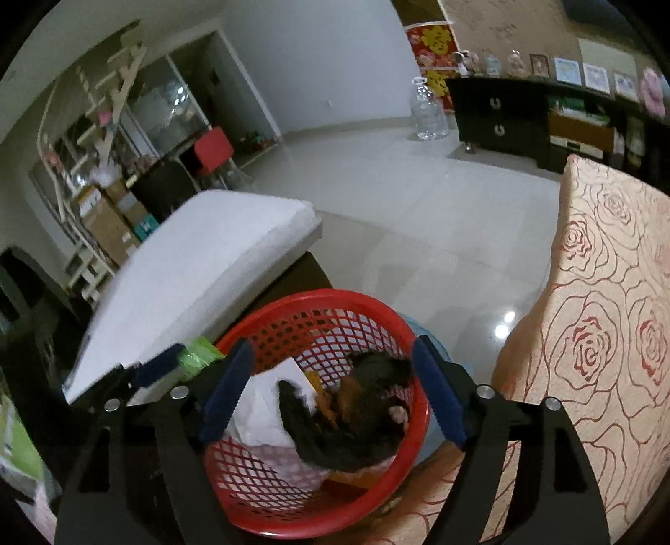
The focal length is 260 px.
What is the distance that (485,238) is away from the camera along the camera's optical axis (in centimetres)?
77.2

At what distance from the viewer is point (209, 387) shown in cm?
7.6

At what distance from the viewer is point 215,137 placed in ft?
6.20

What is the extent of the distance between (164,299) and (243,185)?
2275 mm

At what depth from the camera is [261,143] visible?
3445mm

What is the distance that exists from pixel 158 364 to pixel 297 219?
1.162ft

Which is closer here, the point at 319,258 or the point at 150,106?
the point at 319,258

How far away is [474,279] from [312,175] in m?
1.42

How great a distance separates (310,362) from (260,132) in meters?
4.11

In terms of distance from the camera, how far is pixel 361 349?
0.25 m

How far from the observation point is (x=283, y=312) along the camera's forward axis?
25.3cm

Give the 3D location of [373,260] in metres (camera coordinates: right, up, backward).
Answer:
(0.145, 0.056, -0.925)

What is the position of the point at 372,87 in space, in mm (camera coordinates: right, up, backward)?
(326, 1564, -1713)

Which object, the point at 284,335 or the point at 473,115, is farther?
the point at 473,115

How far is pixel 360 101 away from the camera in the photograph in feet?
6.32

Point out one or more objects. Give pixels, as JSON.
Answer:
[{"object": "crumpled black bag", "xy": [347, 424]}, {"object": "rose-patterned cloth", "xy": [606, 293]}]

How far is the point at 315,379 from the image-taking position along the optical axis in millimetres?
265

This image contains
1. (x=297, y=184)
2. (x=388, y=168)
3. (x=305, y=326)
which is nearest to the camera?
(x=305, y=326)
